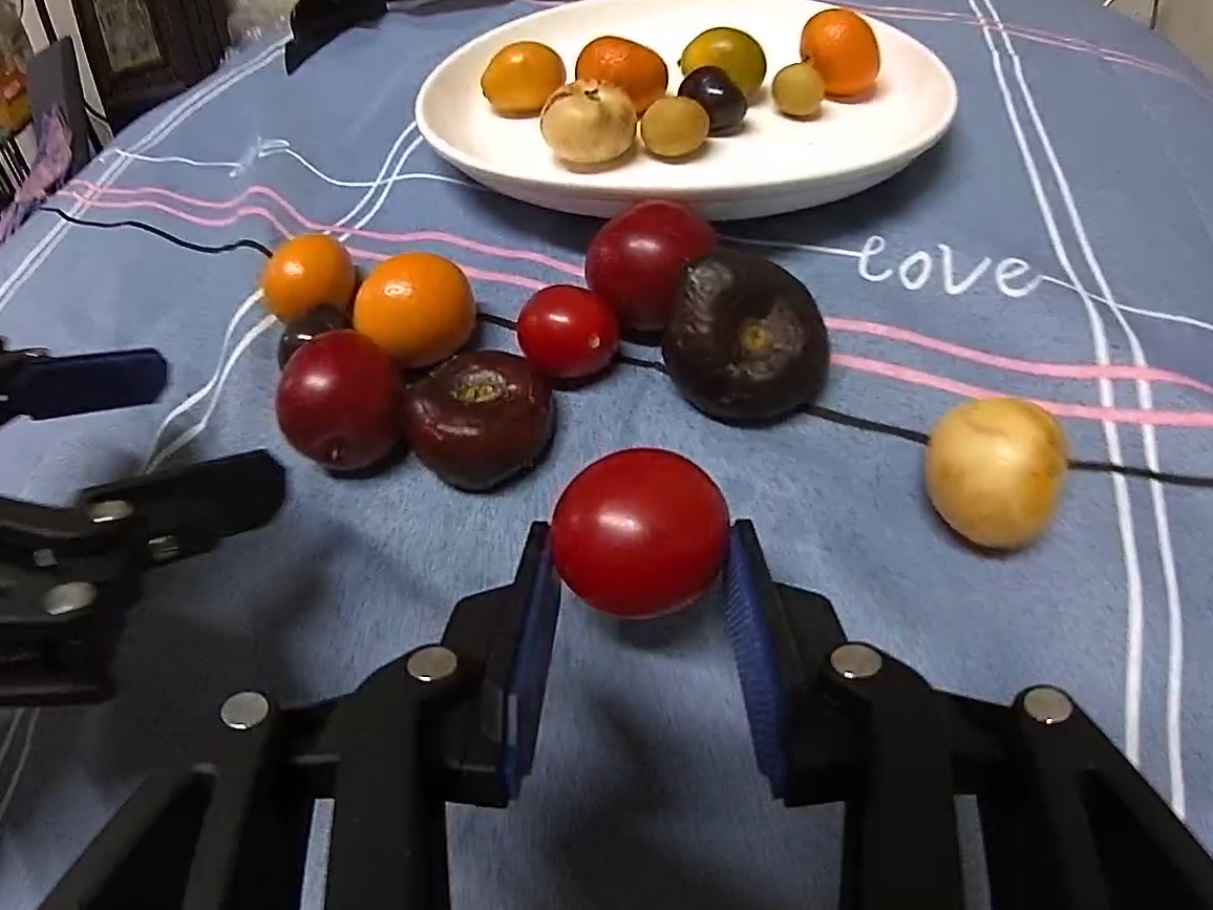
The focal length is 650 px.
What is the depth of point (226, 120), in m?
0.39
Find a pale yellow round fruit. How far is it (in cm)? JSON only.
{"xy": [996, 462], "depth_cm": 12.9}
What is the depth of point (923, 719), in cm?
6.5
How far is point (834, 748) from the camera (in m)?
0.07
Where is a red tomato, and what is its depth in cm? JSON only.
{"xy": [640, 533], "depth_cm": 11.0}
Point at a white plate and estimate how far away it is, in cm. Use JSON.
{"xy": [465, 126], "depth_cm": 28.9}
